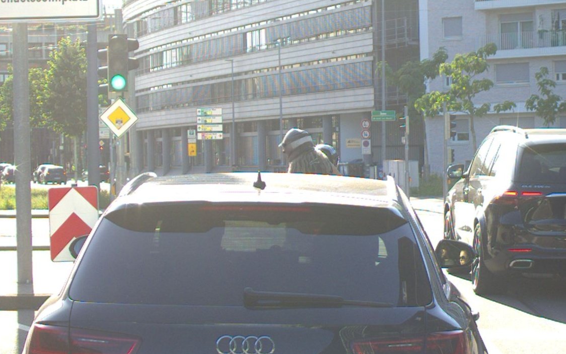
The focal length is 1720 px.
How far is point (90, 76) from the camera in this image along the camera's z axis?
236 feet

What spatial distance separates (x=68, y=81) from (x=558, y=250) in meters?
56.5

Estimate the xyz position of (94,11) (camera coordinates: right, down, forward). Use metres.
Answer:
(-2.03, -1.77, 18.60)

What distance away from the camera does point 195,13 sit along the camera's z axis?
1871 cm

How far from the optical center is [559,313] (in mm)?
16339

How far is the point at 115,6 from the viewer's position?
18652 mm

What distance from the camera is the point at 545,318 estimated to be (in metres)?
15.9

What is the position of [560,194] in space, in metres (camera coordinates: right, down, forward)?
(2.72, 0.17, 16.80)

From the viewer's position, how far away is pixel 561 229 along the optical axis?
16723 millimetres

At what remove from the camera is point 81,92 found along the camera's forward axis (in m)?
71.4

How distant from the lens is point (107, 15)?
61.1 ft

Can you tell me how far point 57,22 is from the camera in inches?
734

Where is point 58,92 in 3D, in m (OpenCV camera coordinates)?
(-9.33, -3.50, 72.06)
